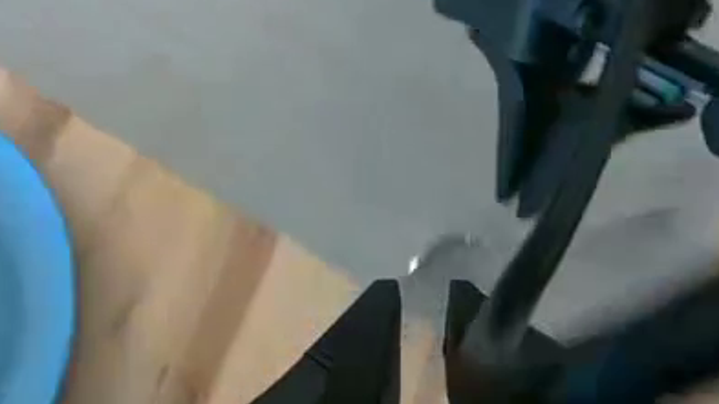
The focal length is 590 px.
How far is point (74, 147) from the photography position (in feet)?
1.095

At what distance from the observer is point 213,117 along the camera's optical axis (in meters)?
0.346

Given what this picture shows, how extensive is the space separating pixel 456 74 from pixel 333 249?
0.138 meters

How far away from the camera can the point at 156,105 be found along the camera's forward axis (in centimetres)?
34.7

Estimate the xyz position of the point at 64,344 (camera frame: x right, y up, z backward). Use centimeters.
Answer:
(-13.8, -6.7, -27.8)

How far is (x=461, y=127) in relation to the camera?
354 millimetres

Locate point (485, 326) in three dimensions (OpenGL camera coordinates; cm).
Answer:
(1.8, -1.8, -8.4)

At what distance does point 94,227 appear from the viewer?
1.036 ft

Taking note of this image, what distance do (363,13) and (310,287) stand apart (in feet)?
0.603

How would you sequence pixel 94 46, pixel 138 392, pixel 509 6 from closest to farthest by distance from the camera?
pixel 509 6 < pixel 138 392 < pixel 94 46

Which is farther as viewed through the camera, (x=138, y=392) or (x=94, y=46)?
(x=94, y=46)

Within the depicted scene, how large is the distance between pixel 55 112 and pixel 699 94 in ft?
1.063

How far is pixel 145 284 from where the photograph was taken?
30.6 centimetres

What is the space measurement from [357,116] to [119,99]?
14.0cm

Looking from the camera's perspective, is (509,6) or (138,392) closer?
(509,6)

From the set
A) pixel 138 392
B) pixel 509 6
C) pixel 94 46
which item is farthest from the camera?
pixel 94 46

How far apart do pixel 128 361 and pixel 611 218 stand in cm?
26.9

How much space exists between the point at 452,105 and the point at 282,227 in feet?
0.419

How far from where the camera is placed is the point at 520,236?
32.7cm

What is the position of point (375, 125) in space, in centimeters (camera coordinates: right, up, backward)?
(1.0, 4.5, -35.0)

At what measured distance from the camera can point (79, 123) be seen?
34.0 cm

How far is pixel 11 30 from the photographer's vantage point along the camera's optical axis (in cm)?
36.2
